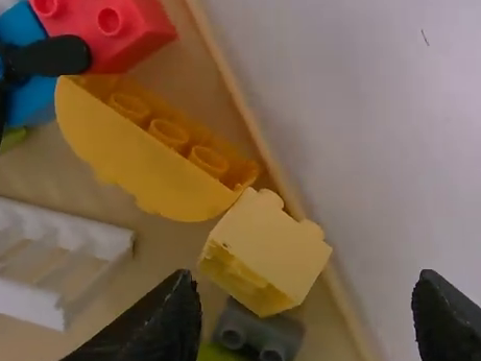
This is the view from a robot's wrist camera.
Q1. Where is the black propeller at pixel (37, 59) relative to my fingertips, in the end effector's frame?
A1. left: 3.3 inches; up: 1.6 inches; forward: 2.2 inches

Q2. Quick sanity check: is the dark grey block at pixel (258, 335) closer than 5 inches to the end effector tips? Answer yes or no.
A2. yes

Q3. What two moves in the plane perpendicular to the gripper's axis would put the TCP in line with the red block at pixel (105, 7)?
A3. left: 2.4 inches; up: 2.2 inches

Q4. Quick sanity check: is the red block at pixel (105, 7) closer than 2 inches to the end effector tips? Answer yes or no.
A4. no

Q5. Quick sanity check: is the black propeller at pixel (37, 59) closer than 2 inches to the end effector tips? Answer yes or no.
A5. no

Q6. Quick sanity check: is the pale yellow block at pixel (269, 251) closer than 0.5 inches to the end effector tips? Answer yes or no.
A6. no

